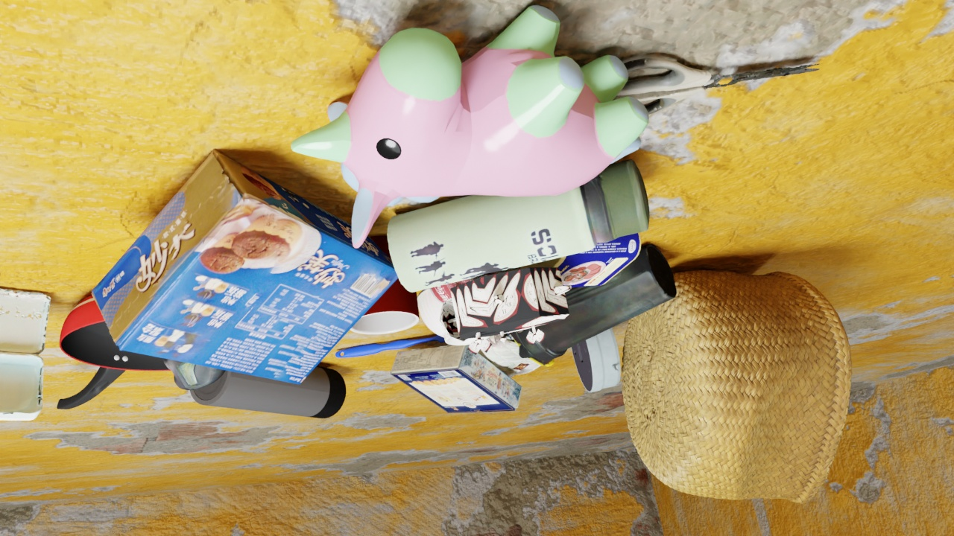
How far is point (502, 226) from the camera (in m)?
0.59
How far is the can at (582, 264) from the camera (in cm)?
73.2
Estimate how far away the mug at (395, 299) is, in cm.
72.2
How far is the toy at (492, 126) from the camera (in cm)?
46.0
